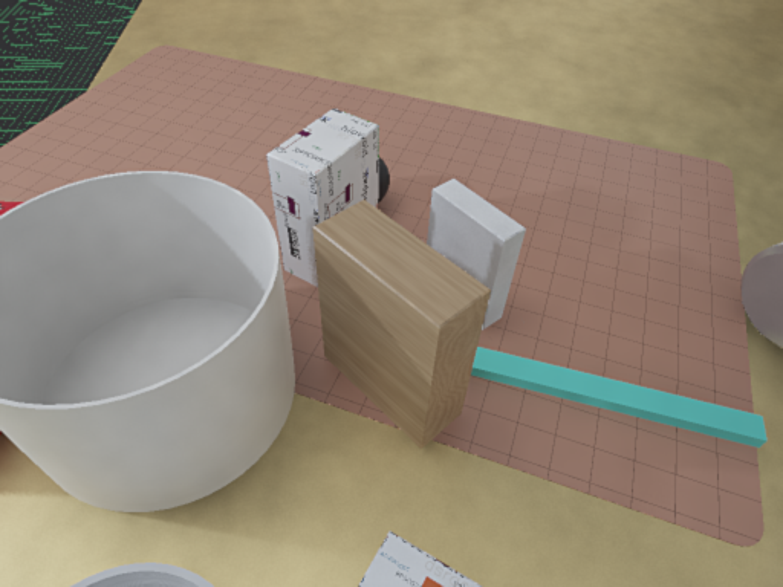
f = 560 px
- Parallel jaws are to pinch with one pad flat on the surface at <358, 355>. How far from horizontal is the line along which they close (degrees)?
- approx. 0°
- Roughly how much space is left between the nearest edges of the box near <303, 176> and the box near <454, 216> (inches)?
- approx. 2 inches
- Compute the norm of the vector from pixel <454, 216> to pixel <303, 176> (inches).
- approx. 3 inches
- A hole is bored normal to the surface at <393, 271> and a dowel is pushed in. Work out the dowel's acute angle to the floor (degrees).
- approx. 90°
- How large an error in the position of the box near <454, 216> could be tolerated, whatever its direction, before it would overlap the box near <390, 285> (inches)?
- approx. 2 inches
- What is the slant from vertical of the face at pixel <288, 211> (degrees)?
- approx. 0°
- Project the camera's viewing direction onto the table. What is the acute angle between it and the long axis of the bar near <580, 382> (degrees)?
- approx. 76°
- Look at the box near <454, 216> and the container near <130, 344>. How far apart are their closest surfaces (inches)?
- approx. 4 inches
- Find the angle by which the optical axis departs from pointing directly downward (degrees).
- approx. 43°
